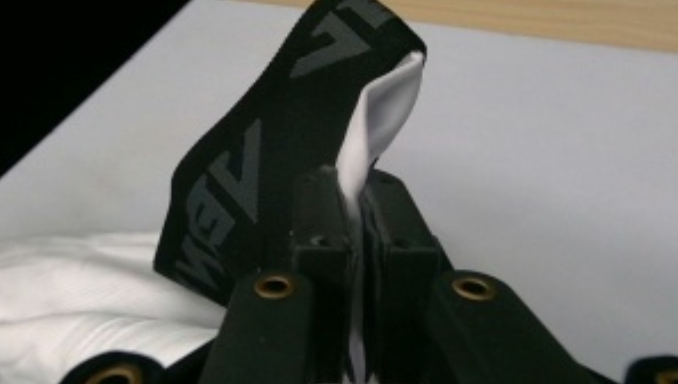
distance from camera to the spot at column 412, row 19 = 46 centimetres
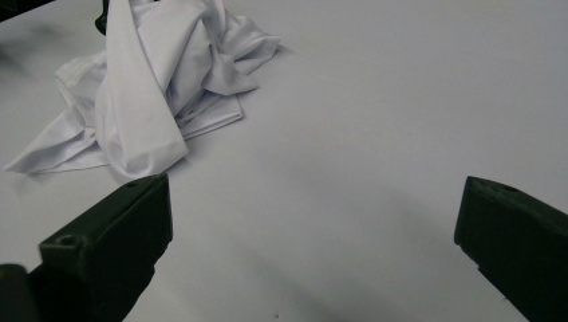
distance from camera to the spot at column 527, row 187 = 15 centimetres
